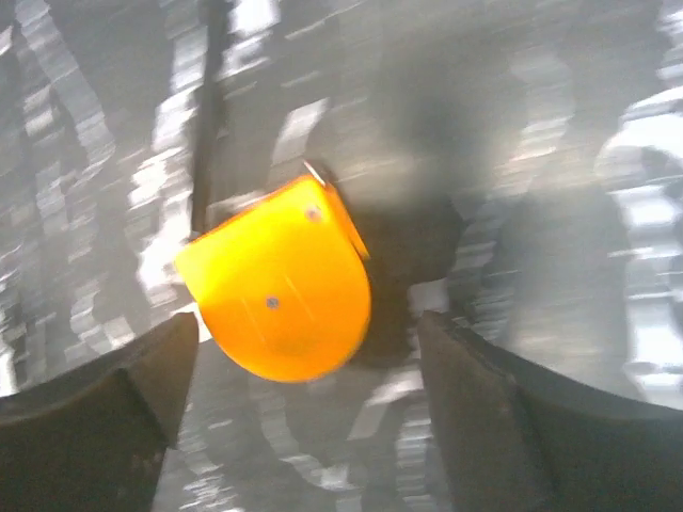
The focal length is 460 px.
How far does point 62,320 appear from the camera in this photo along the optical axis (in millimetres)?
184

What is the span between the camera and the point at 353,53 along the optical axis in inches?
5.51

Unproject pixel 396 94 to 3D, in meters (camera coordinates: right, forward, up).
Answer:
(0.016, 0.141, 0.049)

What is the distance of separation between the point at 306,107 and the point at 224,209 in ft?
0.147

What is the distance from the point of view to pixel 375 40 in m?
0.138

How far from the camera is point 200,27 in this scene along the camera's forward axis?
146 millimetres

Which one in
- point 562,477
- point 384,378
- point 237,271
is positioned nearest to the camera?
point 562,477

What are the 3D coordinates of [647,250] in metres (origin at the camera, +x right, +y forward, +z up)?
(0.088, 0.138, 0.002)

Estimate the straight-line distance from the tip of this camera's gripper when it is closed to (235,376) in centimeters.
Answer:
4.5

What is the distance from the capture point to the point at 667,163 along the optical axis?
132 millimetres

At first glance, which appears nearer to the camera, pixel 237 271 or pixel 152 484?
pixel 152 484

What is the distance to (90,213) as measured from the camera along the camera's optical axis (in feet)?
0.557

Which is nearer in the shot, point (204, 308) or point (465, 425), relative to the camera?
point (465, 425)

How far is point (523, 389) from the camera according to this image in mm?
82

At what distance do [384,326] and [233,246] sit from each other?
6.0 centimetres

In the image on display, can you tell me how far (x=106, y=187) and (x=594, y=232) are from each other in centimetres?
16.4

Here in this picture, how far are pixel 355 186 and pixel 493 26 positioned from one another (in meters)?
0.059

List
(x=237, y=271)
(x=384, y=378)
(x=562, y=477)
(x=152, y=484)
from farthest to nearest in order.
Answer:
(x=384, y=378) > (x=237, y=271) > (x=152, y=484) > (x=562, y=477)

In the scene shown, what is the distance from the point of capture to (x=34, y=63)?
0.160 m

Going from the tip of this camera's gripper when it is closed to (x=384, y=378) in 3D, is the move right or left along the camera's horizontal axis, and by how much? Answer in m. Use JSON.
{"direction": "right", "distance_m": 0.032}

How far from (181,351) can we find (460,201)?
94 millimetres

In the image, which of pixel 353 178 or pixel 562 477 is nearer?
pixel 562 477

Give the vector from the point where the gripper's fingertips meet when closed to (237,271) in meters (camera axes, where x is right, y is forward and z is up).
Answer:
(-0.013, -0.017, 0.015)

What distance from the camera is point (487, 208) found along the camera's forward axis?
14.3 centimetres

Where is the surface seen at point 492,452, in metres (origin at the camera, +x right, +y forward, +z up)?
(0.029, 0.090, -0.038)

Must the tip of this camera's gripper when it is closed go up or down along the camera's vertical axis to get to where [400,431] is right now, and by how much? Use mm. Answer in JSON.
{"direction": "down", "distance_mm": 44}
